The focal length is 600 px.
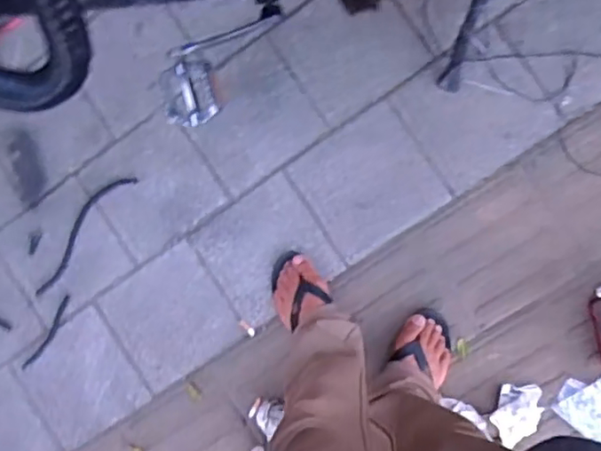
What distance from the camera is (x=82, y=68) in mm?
430

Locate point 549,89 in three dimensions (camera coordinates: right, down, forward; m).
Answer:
(0.475, -0.261, 1.161)

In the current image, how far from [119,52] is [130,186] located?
0.956 feet

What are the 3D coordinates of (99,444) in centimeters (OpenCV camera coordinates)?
(-43.6, 47.6, 128.3)

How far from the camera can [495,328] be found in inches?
46.71

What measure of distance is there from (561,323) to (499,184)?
29.7cm

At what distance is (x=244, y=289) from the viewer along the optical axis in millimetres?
1232

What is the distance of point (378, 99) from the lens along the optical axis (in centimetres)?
119.0

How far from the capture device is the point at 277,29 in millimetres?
1212

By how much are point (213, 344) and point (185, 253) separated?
0.201m

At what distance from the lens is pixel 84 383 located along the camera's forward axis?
4.179 ft

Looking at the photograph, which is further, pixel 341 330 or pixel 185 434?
pixel 185 434

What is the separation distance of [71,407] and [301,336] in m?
0.544

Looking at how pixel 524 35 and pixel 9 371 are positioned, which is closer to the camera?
pixel 524 35

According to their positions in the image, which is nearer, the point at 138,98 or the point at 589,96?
the point at 589,96

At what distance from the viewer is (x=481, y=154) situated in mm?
1181

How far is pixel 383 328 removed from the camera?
1.188 metres

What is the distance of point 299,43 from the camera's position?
3.910 ft

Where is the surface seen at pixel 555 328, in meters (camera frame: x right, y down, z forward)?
(0.496, 0.200, 1.183)

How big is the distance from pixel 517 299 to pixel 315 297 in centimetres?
39.6

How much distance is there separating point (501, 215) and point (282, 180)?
1.420ft
